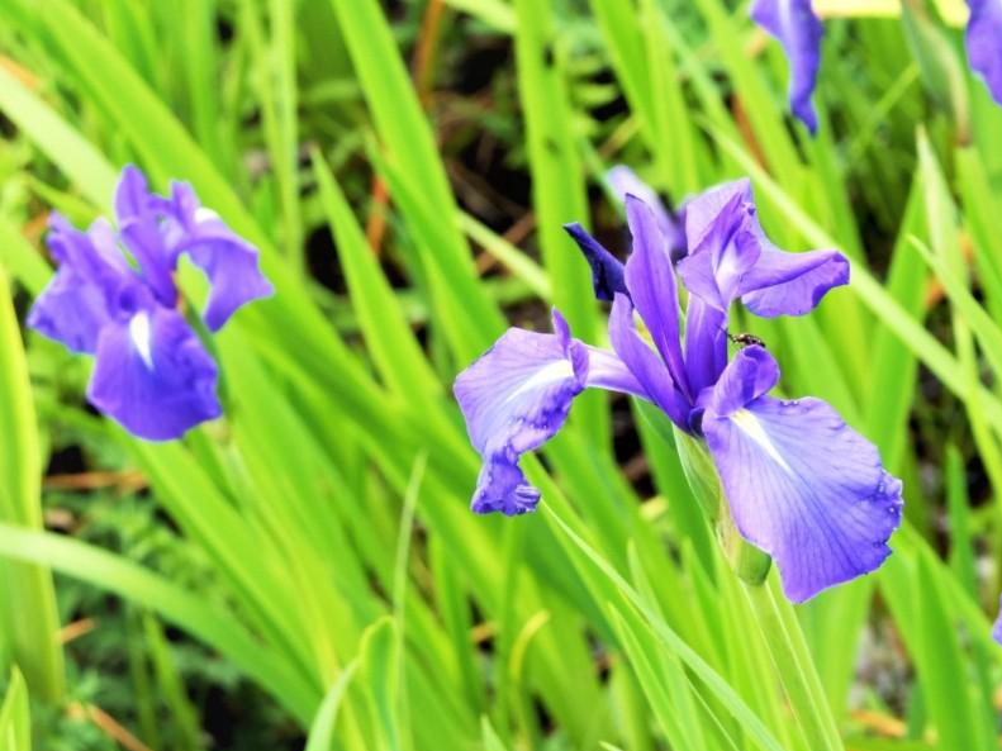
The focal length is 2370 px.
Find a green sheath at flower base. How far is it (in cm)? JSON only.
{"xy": [718, 511], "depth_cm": 58.4}
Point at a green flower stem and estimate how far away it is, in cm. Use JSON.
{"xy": [811, 716], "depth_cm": 60.4}
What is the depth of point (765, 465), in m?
0.554
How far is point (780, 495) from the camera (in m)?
0.551
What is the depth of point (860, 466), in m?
0.551
